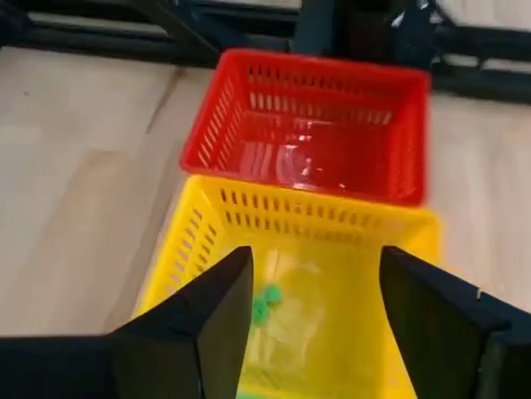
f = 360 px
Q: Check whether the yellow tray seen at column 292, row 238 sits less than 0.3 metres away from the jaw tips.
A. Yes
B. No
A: A
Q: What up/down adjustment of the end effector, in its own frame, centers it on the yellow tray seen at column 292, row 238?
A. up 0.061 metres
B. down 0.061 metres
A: B
